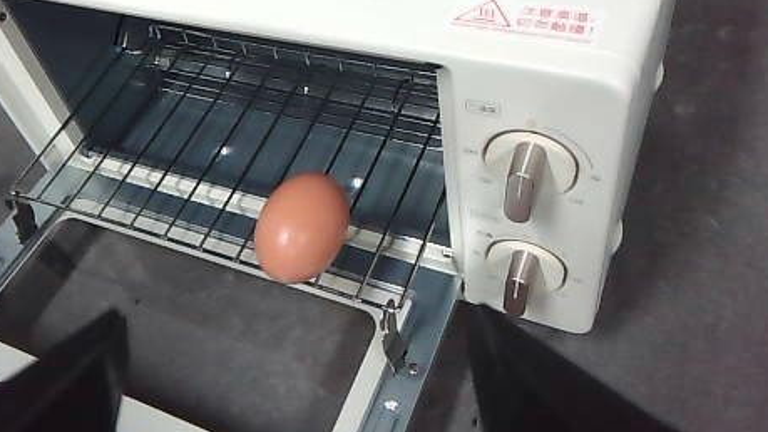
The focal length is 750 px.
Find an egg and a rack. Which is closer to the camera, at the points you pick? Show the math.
Egg: at (303, 223), depth: about 37.1 cm
Rack: at (184, 128), depth: about 55.2 cm
Depths: 37.1 < 55.2
Closer to the camera: egg
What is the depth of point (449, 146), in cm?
32.0
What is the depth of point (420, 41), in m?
0.29
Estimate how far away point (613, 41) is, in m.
0.27
